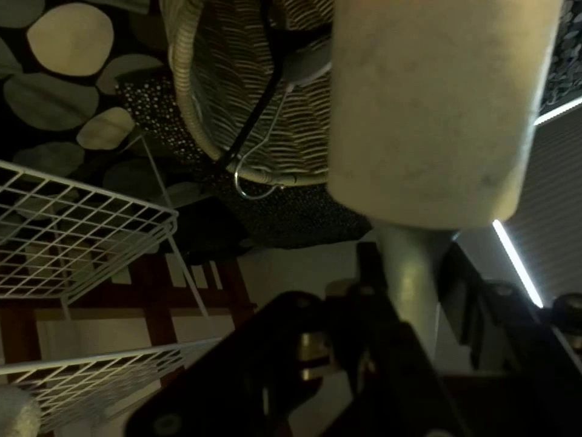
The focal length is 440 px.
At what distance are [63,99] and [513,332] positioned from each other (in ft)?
2.087

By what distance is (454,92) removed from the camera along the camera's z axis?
11.4 cm

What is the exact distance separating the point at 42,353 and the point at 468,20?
1047mm

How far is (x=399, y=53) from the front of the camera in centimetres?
11.5

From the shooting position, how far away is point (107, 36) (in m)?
0.535

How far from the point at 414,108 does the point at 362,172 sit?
0.94 inches

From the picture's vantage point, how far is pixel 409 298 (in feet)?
0.498

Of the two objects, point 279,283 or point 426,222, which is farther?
point 279,283

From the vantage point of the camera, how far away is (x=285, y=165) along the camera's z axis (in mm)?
368

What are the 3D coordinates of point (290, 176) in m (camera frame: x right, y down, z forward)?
(0.000, -0.035, 0.370)

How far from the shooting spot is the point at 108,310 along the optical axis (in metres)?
1.052

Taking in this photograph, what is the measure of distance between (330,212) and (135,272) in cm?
58.3

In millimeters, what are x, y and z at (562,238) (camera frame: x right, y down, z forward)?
(744, 54, 1165)

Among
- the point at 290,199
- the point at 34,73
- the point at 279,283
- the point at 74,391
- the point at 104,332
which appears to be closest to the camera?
the point at 74,391

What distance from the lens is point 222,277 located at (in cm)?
148.7

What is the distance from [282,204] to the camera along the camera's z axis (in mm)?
803

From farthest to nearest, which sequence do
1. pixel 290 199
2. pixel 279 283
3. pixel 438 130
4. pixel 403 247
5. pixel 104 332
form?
pixel 279 283 → pixel 104 332 → pixel 290 199 → pixel 403 247 → pixel 438 130

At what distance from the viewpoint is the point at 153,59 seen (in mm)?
588

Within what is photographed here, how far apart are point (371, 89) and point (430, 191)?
0.108 feet

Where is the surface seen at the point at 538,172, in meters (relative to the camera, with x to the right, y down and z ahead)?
(0.701, -0.132, 1.213)

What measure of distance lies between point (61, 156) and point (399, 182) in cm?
68.9

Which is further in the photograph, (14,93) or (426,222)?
(14,93)

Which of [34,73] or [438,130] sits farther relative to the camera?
[34,73]
